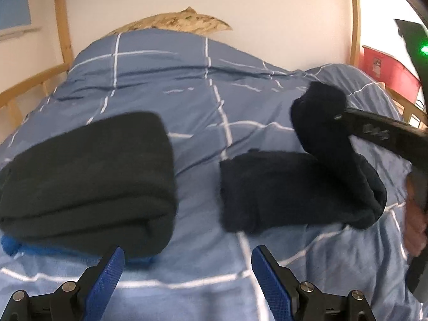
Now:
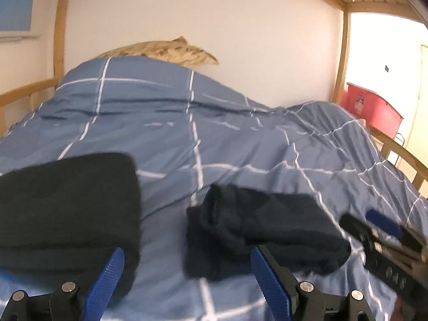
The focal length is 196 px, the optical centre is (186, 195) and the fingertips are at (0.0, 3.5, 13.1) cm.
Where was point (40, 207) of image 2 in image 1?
[66, 169]
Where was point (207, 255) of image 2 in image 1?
[244, 208]
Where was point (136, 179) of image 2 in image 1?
[165, 134]
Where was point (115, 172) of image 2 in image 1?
[142, 127]
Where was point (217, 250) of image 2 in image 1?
[253, 205]
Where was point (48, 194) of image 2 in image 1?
[73, 157]
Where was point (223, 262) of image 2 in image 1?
[262, 214]
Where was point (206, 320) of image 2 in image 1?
[247, 275]
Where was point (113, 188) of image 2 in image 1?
[142, 141]
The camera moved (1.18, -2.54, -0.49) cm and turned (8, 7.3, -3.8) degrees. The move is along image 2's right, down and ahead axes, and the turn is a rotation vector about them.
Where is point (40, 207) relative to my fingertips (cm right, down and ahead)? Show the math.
Same point in image 1: (66, 169)
Lens distortion: too large to triangulate
Depth by eye ≈ 16.5 cm
Right of the camera ≈ -15.5 cm
Down from the camera ≈ 1.2 cm
From the fingertips = (right, down, depth) − fingertips = (-15.5, 1.2, 16.5) − (0.0, 3.5, 13.1) = (-15.5, -2.3, 3.4) cm
Would closing now pinch that exact spot? no
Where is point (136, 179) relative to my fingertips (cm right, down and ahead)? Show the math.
Same point in image 1: (165, 134)
Lens distortion: too large to triangulate
Depth by eye ≈ 25.0 cm
Right of the camera ≈ -6.6 cm
Down from the camera ≈ -2.2 cm
From the fingertips = (right, down, depth) − fingertips = (-6.6, -2.2, 25.0) − (0.0, 3.5, 13.1) = (-6.6, -5.7, 11.9) cm
Would closing now pinch that exact spot? no
